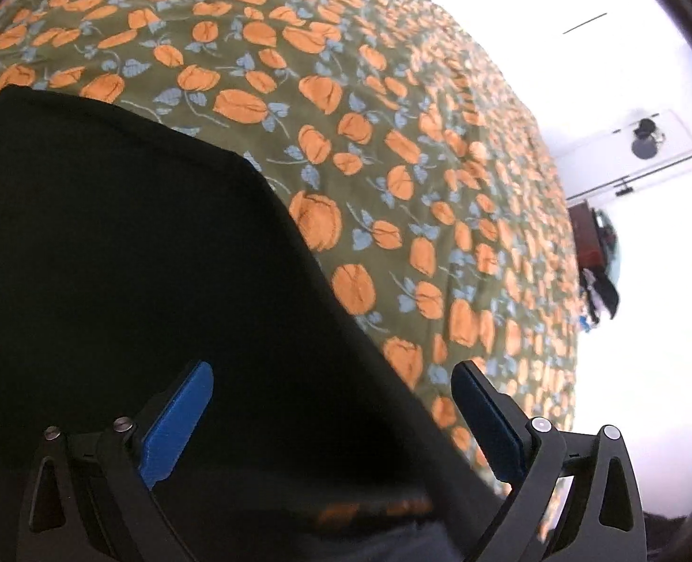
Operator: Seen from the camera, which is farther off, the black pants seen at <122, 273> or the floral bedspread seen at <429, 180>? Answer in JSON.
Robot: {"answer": "floral bedspread"}
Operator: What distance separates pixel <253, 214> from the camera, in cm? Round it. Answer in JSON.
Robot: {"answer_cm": 17}
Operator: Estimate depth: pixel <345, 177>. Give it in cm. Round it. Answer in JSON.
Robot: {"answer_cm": 24}
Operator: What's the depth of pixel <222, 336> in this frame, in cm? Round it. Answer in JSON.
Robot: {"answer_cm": 15}
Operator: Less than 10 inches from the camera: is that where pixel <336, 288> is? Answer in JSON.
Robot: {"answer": true}
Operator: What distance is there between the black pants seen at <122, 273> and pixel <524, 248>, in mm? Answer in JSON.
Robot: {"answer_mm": 538}
